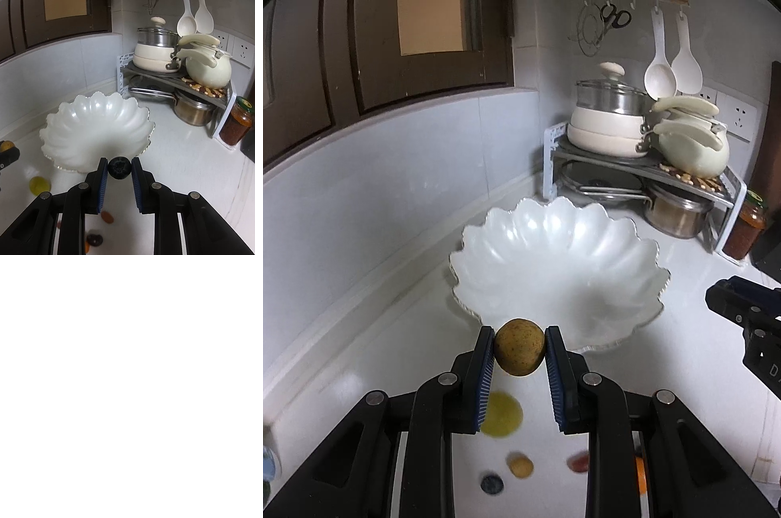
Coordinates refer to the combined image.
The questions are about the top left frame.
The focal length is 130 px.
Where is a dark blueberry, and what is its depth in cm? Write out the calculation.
Position in the image: (119, 168)
Edges: (111, 176), (128, 159)
Span in pixels = √((128 − 111)² + (176 − 159)²) = 24 px
True span ≈ 2.2 cm
Distance from the camera = focal length × true span / span in pixels = 130 × 2.2 / 24 = 11.9 cm
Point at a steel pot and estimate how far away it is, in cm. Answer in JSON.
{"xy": [193, 110], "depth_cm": 34.4}
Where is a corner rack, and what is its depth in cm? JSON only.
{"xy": [179, 80], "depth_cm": 34.3}
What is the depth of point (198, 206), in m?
0.049
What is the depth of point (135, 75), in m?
0.528
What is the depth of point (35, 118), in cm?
36.7
